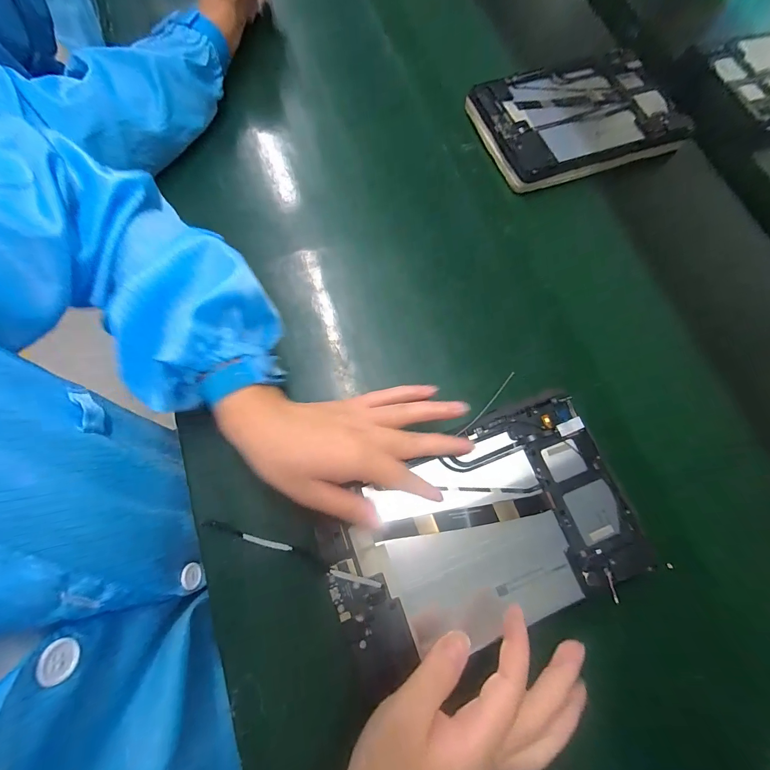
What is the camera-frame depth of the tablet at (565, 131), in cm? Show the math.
Opposite edges: (484, 147), (668, 98)
Physical size parallel to the image plane ≈ 23.4 cm
Size in the image = √((668 − 484)² + (147 − 98)²) = 190 px
Focal length ≈ 360 px
Distance from the camera = focal length × physical size ÷ size in the image = 360 × 23.4 ÷ 190 = 44.3 cm
